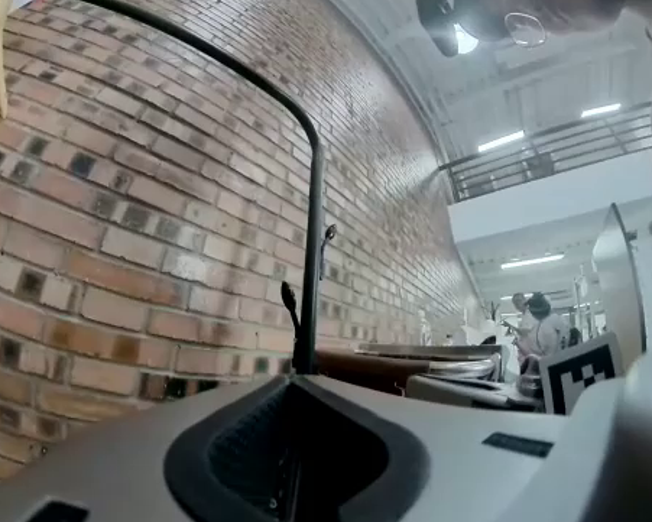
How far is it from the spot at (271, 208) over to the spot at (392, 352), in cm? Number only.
60.1
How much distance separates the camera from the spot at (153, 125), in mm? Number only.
373
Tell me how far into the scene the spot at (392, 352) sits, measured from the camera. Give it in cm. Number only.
69.7
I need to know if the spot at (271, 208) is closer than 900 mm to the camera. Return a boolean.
True
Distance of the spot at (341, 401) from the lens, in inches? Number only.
3.2
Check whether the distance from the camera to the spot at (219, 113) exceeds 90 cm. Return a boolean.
False
